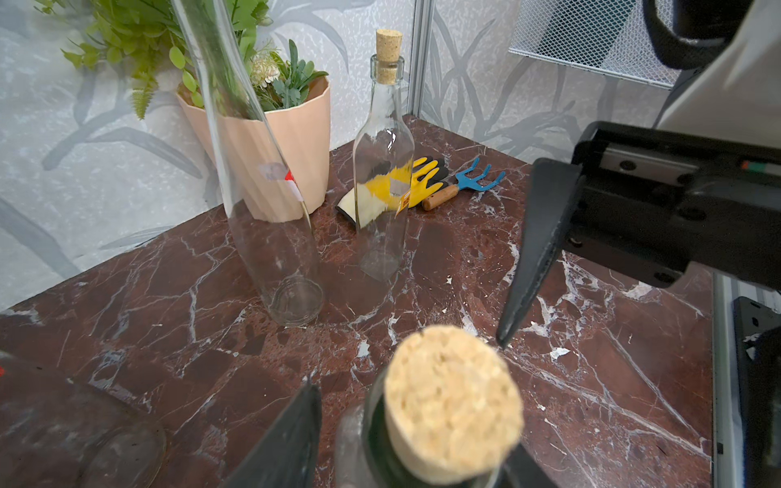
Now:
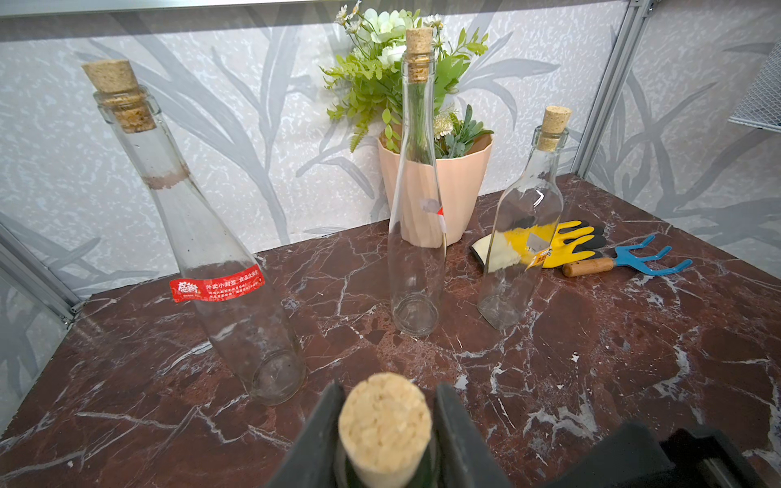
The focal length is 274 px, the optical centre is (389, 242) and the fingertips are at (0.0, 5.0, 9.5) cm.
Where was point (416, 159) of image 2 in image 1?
[238, 114]
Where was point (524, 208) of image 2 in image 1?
[378, 154]
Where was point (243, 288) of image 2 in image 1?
out of view
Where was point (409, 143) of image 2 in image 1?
[217, 92]
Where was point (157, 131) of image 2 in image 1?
out of view
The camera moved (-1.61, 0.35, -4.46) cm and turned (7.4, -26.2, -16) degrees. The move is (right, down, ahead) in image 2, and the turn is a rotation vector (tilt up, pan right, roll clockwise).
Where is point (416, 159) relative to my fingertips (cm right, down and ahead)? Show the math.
In image 1: (238, 114)
Lens distortion: small, but non-square pixels can throw off triangulation
Depth ≈ 26.8 cm
Right of the camera ≈ 2.7 cm
Down from the camera ≈ -7.6 cm
Offset = (right, down, depth) - fingertips = (2.7, -7.6, 26.8) - (0.0, 5.0, 9.5) = (2.7, -12.6, 17.3) cm
Would the fingertips close on that exact spot? no
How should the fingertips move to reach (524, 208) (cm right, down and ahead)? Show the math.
In image 1: (378, 154)
Lens distortion: small
Without the rotation = (378, 154) rotated by (-7.4, 26.2, 16) degrees = (530, 203)
Shift in x = 530 - 524 = 6 px, too small to triangulate
Depth ≈ 29.9 cm
Right of the camera ≈ 14.8 cm
Down from the camera ≈ -3.5 cm
Offset = (right, down, depth) - fingertips = (14.8, -3.5, 29.9) - (0.0, 5.0, 9.5) = (14.8, -8.5, 20.4) cm
Would the fingertips close on that exact spot? no
